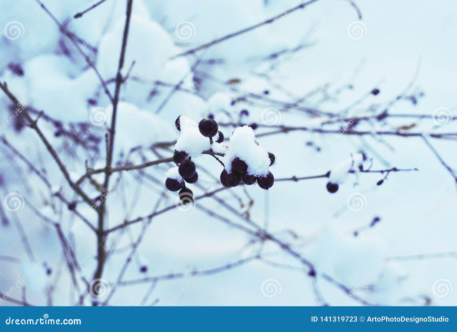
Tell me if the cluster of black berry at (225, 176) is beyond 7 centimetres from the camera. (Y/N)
Y.
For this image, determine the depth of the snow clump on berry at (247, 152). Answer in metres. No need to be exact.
0.12 metres.
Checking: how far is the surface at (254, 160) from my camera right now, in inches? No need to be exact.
5 inches.
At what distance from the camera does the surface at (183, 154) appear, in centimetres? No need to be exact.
13 centimetres.
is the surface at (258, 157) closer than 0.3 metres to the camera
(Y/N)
Y.
